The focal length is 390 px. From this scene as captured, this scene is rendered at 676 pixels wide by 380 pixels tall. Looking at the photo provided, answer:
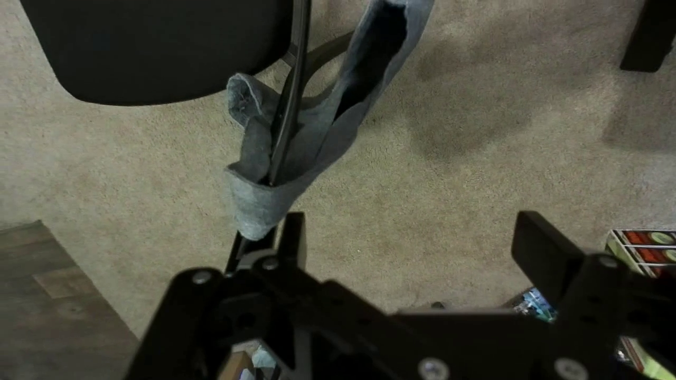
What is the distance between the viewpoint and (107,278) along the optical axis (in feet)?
5.514

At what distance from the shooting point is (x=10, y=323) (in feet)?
6.701

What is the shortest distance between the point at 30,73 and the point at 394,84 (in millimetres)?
1135

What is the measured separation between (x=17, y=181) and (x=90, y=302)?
0.648 meters

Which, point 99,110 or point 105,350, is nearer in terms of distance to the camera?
point 99,110

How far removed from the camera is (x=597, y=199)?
1.103m

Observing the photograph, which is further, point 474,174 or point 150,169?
point 150,169

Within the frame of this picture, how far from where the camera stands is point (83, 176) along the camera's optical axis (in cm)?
140.0

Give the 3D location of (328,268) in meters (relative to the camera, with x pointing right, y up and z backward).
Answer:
(-0.043, -0.283, -1.415)

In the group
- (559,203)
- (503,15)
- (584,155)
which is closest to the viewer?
(503,15)

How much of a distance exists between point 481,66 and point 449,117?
0.153m

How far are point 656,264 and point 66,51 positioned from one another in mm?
1380

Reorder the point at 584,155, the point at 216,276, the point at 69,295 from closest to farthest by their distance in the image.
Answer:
the point at 216,276, the point at 584,155, the point at 69,295

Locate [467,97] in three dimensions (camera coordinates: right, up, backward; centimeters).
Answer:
(33.5, 24.6, -102.1)

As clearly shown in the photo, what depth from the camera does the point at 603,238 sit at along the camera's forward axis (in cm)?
116.0

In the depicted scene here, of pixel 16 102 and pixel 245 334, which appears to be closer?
pixel 245 334

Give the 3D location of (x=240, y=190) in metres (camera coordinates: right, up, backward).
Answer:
(-0.055, 0.000, -0.211)

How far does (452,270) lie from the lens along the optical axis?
51.94 inches

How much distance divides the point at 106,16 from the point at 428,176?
871 millimetres

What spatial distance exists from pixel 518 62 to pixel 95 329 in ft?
7.071

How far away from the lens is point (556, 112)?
100.0 centimetres

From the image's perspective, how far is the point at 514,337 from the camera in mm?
88

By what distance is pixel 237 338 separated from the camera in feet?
0.379
